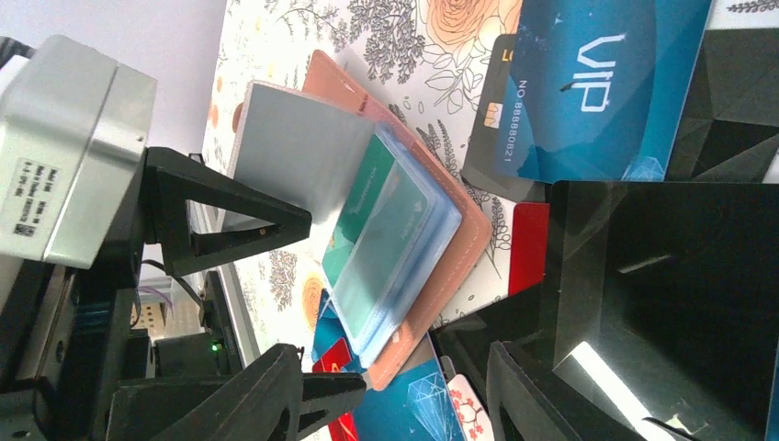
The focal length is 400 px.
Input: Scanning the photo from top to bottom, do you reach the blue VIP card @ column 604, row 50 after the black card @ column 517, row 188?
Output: no
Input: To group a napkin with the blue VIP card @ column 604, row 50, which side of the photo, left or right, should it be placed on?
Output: right
